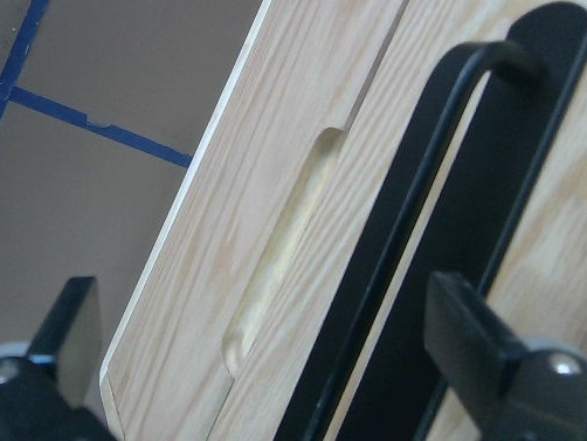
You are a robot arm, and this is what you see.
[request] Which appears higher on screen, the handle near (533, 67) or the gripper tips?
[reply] the handle near (533, 67)
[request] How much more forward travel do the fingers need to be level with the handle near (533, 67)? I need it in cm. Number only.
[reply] 0.6
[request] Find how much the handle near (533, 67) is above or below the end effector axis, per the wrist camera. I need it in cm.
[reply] up: 6.4
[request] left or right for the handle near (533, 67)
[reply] right
